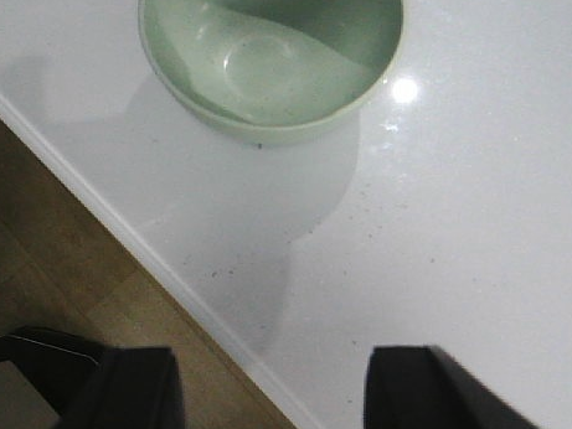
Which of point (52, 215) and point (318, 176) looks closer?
point (318, 176)

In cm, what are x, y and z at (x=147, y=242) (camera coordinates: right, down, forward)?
(-7.6, 1.5, 33.1)

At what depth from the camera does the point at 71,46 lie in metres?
0.369

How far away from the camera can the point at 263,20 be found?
35.7 cm

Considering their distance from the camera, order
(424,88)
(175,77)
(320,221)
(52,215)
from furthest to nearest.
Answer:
(52,215), (424,88), (320,221), (175,77)

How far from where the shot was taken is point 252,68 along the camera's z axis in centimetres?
35.3

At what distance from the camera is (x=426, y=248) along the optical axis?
33.6 cm

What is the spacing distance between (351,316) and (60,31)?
244 millimetres

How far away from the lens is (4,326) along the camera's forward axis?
1177mm

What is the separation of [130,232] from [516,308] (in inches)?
8.27

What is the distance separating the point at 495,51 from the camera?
0.380 m

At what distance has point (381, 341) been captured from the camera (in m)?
0.318

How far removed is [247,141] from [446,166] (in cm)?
11.4

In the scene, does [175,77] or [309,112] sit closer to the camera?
[175,77]

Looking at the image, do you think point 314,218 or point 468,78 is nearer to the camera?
point 314,218

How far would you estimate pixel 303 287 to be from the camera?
32.6 cm

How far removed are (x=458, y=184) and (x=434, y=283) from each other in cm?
6.0

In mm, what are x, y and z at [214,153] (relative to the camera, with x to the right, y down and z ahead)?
(-41, -35, 349)

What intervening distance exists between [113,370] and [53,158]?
0.272 meters

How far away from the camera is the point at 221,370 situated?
1108 millimetres

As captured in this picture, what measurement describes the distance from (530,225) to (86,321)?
100.6 cm

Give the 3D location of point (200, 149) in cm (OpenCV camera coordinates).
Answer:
(-4.9, -3.7, 35.0)

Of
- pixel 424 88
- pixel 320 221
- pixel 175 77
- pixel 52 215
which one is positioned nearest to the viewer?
pixel 175 77
